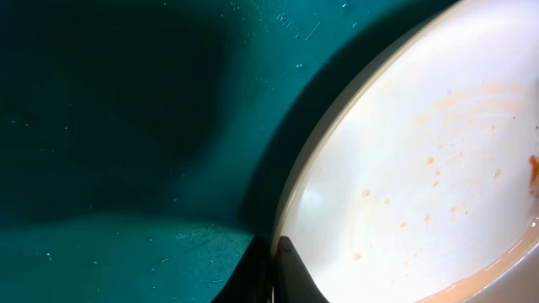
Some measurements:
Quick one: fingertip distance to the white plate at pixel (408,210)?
Around 0.062 m to the white plate at pixel (408,210).

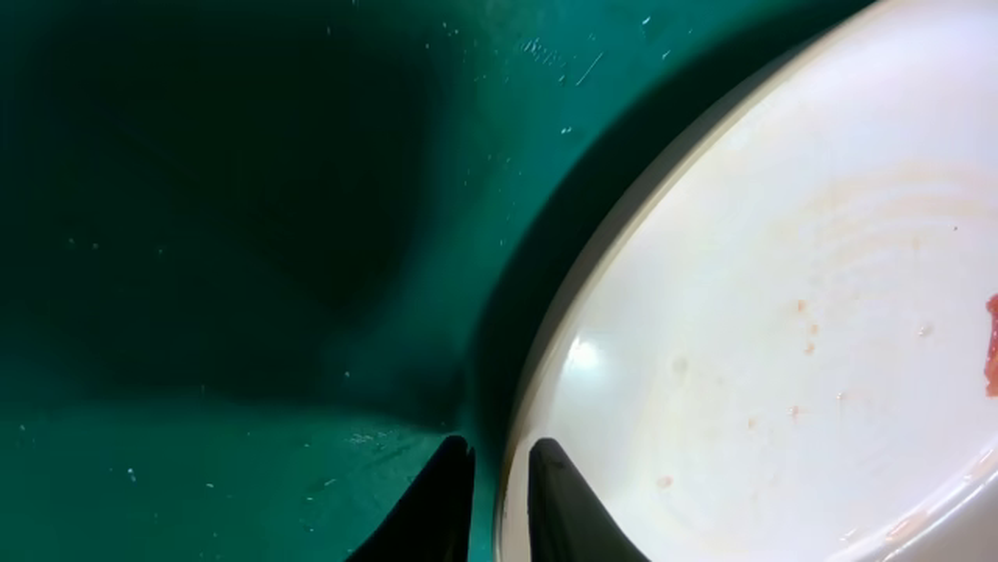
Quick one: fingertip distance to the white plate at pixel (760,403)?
Around 0.066 m to the white plate at pixel (760,403).

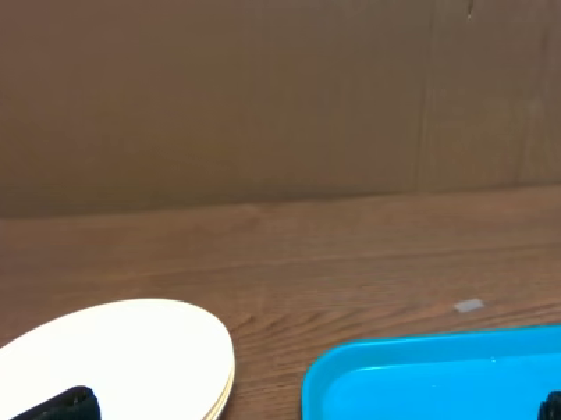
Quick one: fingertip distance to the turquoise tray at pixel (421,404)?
Around 0.235 m to the turquoise tray at pixel (421,404).

